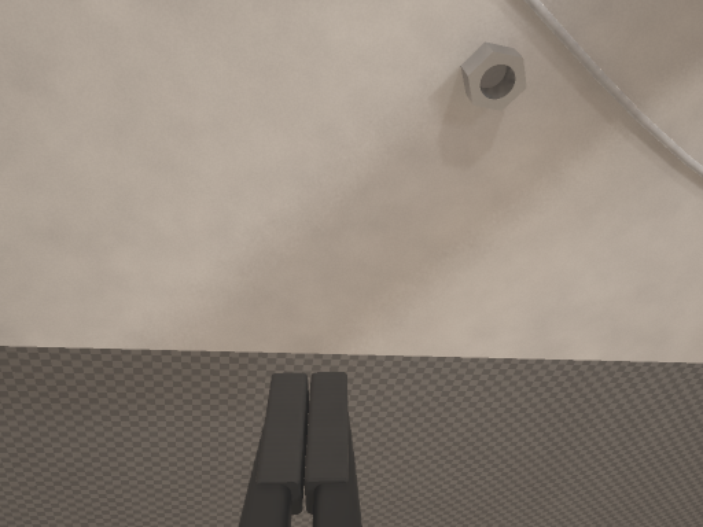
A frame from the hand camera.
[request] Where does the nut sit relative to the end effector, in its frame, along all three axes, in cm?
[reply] 6.7 centimeters right, 5.4 centimeters up, 9.7 centimeters forward
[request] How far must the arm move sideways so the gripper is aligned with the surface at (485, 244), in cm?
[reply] 7.2 centimeters right
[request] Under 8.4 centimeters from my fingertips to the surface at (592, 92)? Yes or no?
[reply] No
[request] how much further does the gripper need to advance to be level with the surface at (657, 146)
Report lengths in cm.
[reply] 11.2 centimeters
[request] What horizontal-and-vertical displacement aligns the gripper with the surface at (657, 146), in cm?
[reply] 13.6 centimeters right, 2.6 centimeters up
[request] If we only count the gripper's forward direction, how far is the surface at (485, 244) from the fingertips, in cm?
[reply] 11.3 centimeters
